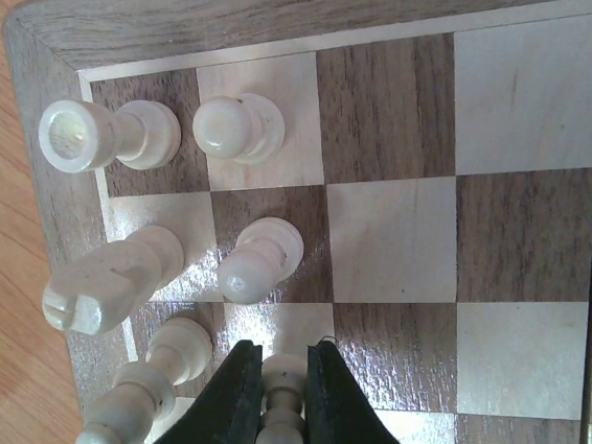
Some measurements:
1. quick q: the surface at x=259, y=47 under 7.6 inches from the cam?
Yes.
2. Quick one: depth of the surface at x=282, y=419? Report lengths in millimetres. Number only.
80
